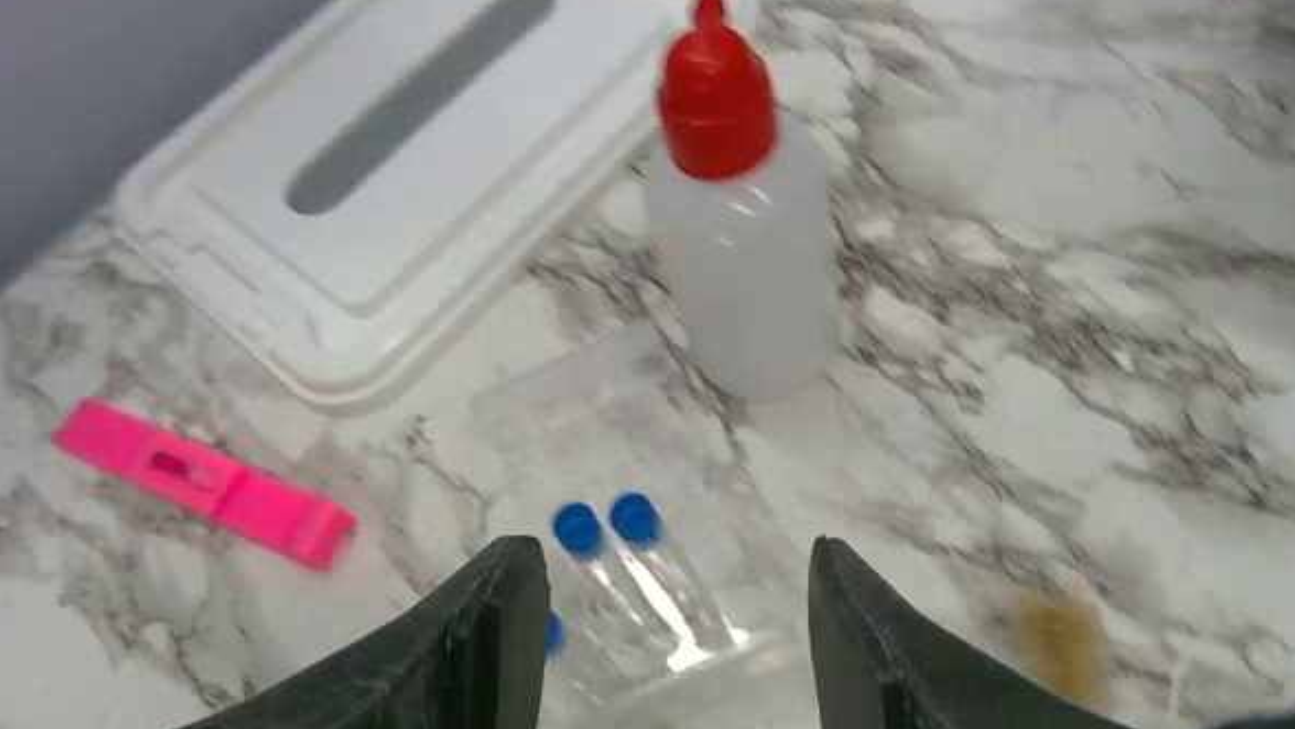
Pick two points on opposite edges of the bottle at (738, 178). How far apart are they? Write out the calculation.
Physical span ≈ 5.6 cm
Edges: (645, 189), (827, 168)
Span in the image = sqrt((827 - 645)^2 + (189 - 168)^2) = 183 px
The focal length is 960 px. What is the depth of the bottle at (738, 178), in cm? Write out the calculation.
Depth = focal length * physical span / span in the image = 960 * 5.6 / 183 = 29.4 cm
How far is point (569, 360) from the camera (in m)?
0.395
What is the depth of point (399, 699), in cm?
8.4
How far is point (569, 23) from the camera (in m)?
0.471
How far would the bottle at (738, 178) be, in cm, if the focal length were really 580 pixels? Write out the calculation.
Depth = focal length * physical span / span in the image = 580 * 5.6 / 183 = 17.7 cm
